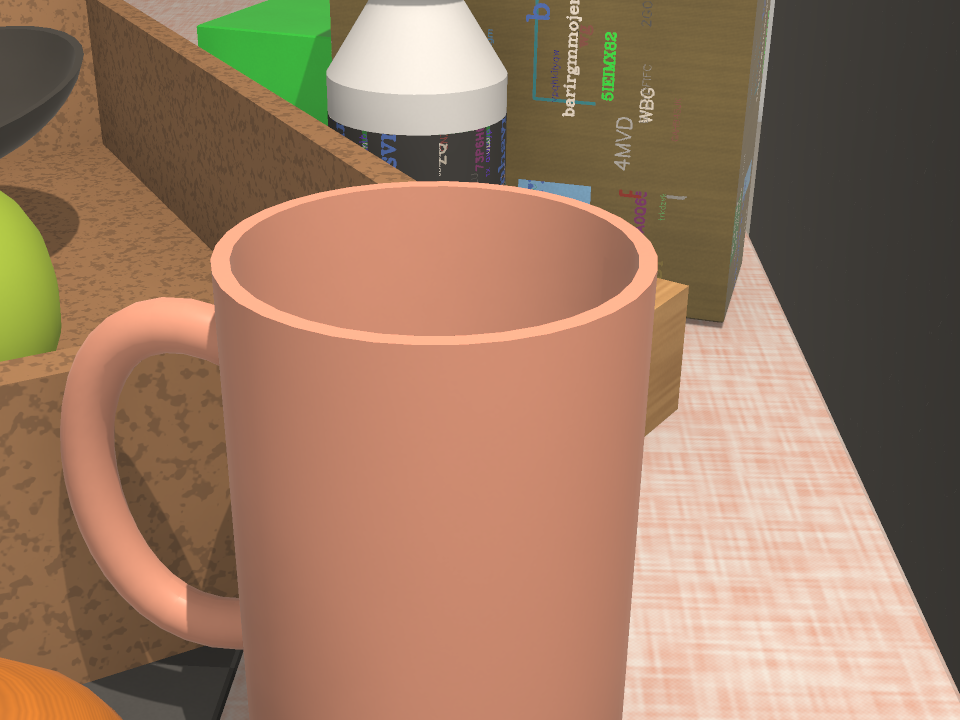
Question: How distant is the mug at [403, 452] from the point at [442, 378] (inches)? Format: JSON
Answer: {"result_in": 0.5}

Question: Report the point-to-point distance between the point at [21, 719] and the point at [510, 104]. [inches] Format: JSON
Answer: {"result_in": 11.7}

Question: How far back from the lens is the mug at [403, 452] (inches)? Format: JSON
Answer: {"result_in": 7.4}

